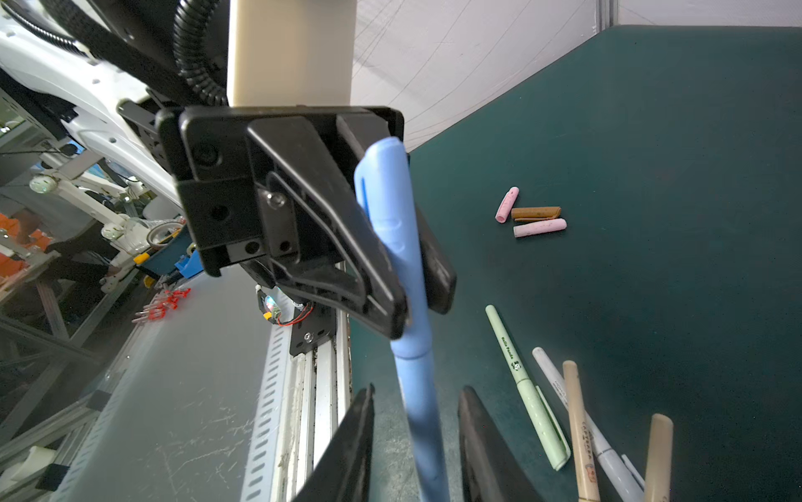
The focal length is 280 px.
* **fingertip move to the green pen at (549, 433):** Right 10.1 cm, down 12.5 cm, forward 6.4 cm
